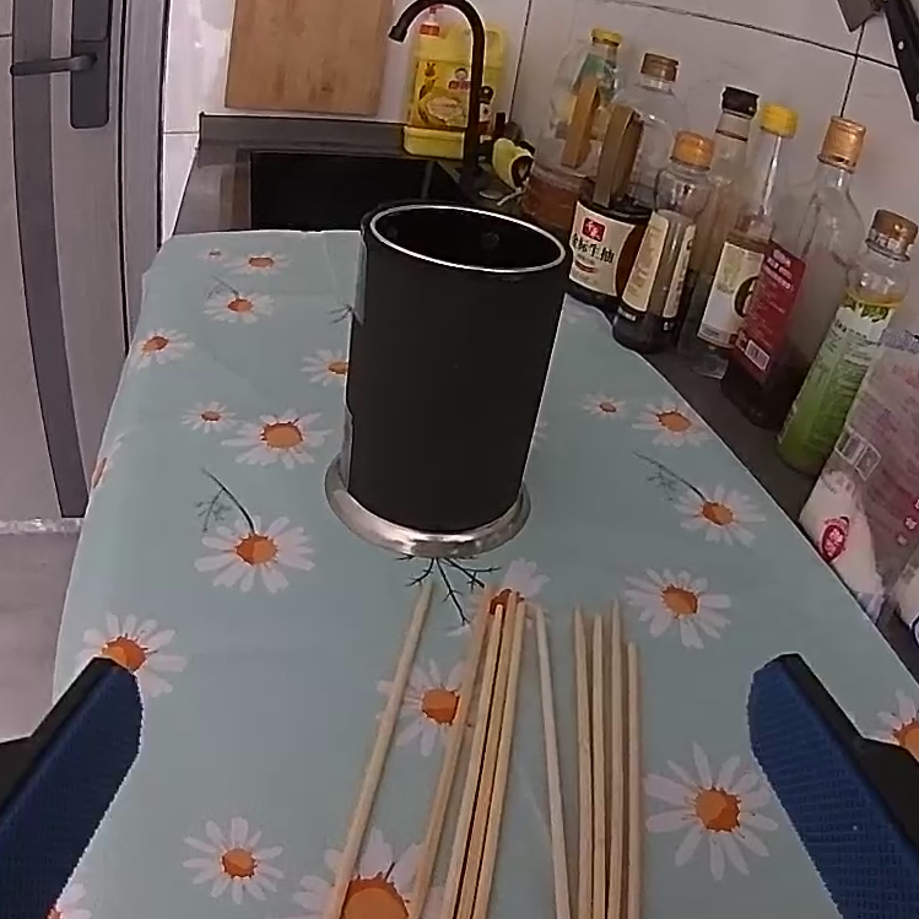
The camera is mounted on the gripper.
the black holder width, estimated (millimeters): 101
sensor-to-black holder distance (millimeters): 358
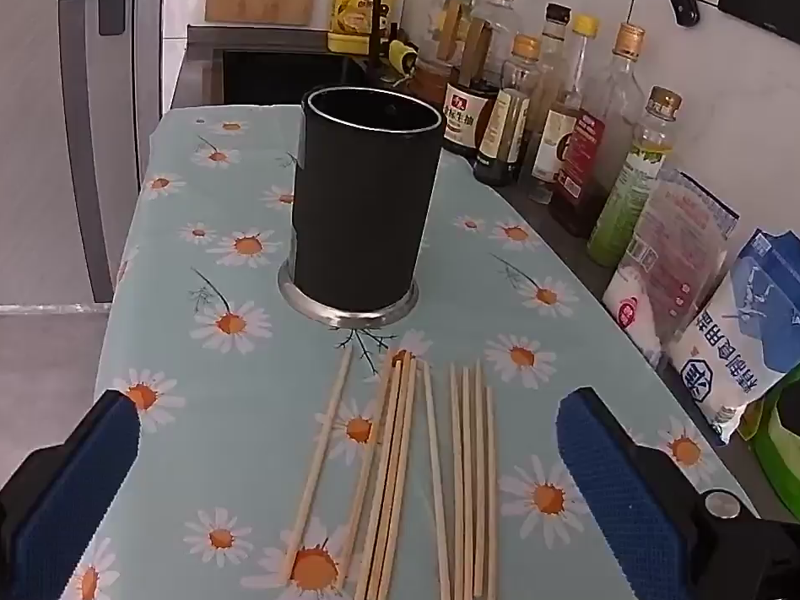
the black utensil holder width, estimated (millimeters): 99
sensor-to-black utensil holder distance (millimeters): 360
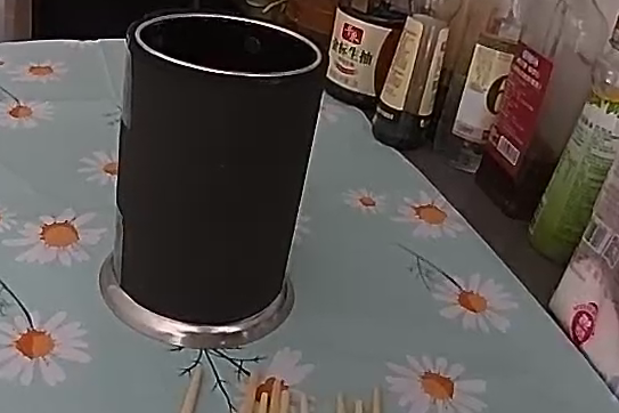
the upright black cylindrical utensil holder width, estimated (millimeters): 99
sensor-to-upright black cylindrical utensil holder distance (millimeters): 348
